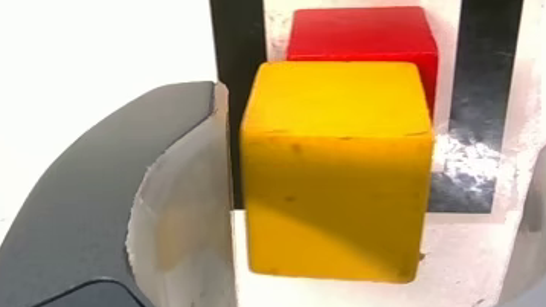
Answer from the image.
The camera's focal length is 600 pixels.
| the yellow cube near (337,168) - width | 0.040m |
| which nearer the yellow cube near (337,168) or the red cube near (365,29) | The yellow cube |
